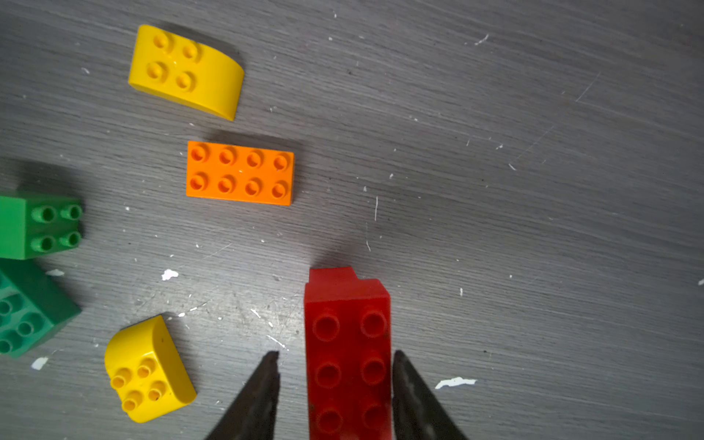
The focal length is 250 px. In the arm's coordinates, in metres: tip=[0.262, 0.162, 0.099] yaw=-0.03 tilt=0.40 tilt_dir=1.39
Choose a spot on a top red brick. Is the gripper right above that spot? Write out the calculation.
Top red brick: at (349, 343)
Where the gripper would land: (340, 362)
Gap right in the image: about 0.003 m
Gap up in the image: about 0.011 m
Image right, in the arm's axes = (cos(yaw), sin(yaw)) = (cos(-0.03), sin(-0.03)) = (1.000, -0.030)
Image up, in the arm's axes = (-sin(yaw), cos(yaw)) = (0.030, 1.000)
Move = gap right * image right + gap up * image up = 0.003 * (1.000, -0.030) + 0.011 * (0.030, 1.000) = (0.003, 0.011) m
Target = tip + move = (0.262, 0.162) + (0.003, 0.011) = (0.265, 0.173) m
Length of the move = sqrt(0.003^2 + 0.011^2) = 0.011 m
Lined up (within 0.02 m)? 0.011 < 0.02, so yes
